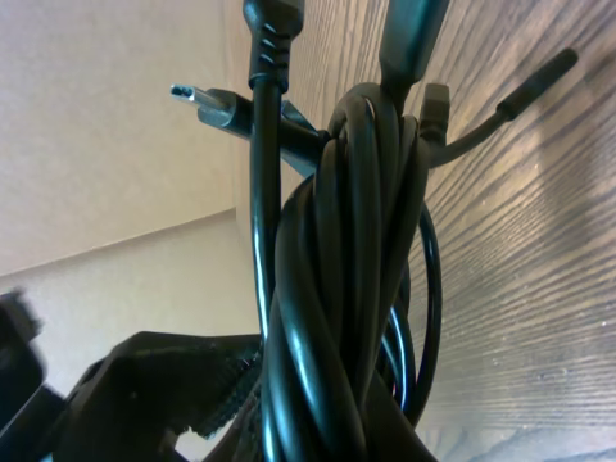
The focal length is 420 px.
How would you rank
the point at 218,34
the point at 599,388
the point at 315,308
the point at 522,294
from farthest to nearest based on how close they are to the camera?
the point at 218,34, the point at 522,294, the point at 599,388, the point at 315,308

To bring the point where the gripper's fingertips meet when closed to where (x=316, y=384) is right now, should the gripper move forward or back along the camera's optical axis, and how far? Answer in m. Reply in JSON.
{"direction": "back", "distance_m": 0.035}

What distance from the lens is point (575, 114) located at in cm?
14.8

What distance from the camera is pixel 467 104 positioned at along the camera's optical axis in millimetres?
197

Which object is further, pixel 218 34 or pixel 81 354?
pixel 81 354

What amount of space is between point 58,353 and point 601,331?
40.07 inches

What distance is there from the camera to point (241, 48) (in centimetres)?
50.7

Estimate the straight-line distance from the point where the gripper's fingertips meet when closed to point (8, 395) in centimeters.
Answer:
13.9

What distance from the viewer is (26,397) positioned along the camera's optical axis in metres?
0.17

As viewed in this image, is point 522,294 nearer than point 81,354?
Yes

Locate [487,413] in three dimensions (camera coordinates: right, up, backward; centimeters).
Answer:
(12.4, -12.7, -27.9)

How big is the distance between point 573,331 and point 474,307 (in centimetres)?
6.9

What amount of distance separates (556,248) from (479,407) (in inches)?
6.30

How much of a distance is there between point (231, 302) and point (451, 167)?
83.5cm

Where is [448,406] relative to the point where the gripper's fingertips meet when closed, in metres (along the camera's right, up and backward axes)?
(0.108, -0.108, -0.235)

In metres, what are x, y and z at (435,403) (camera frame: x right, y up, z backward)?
(0.110, -0.149, -0.352)

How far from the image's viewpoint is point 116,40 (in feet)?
1.70

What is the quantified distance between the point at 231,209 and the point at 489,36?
895 mm

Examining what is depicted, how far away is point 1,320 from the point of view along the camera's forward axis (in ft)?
0.54

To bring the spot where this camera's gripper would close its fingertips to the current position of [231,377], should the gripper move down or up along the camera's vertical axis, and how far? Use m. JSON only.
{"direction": "down", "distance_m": 0.036}

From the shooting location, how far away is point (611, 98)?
5.28 inches

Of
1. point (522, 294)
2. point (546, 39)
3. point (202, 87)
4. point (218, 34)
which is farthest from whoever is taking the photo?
point (202, 87)

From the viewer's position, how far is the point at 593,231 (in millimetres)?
158

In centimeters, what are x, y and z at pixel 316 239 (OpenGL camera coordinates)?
(0.2, -0.1, -7.5)

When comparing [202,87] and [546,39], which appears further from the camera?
[202,87]

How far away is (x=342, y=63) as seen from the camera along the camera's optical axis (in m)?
0.30
